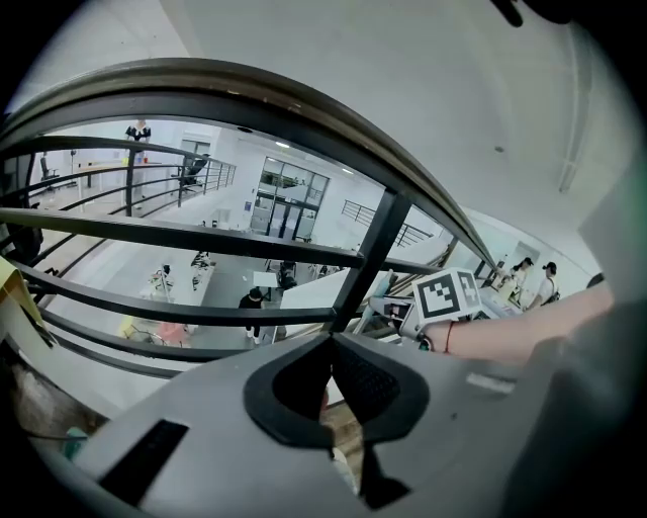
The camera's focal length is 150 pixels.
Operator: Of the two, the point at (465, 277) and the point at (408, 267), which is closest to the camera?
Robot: The point at (465, 277).
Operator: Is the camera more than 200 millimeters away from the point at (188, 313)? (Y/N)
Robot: Y.
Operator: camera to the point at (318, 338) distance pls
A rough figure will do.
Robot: 95 millimeters.
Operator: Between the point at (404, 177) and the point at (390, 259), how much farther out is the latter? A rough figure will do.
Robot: 151 millimeters.
